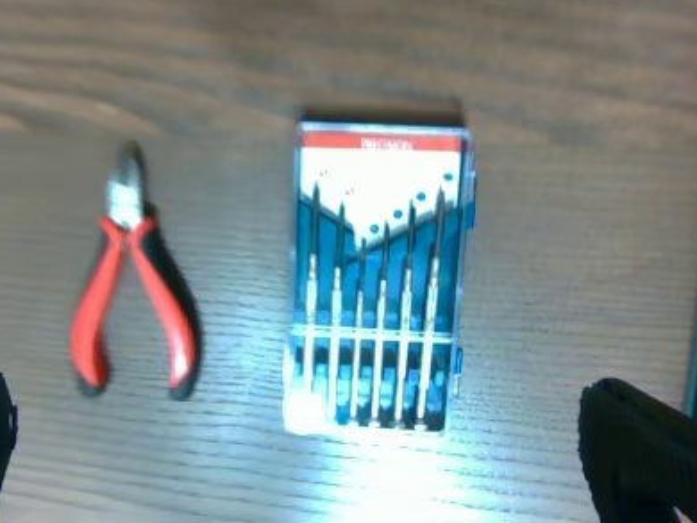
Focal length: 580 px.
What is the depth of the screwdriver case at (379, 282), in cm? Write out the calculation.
Physical size ≈ 12.9 cm
Edge pixels: (371, 429), (388, 125)
Size in the image = √((388 - 371)² + (429 - 125)²) = 304 px
Depth = focal length · physical size / size in the image = 580 · 12.9 / 304 = 24.6 cm
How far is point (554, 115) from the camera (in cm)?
23.4
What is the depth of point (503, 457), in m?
0.257
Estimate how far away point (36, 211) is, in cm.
25.4
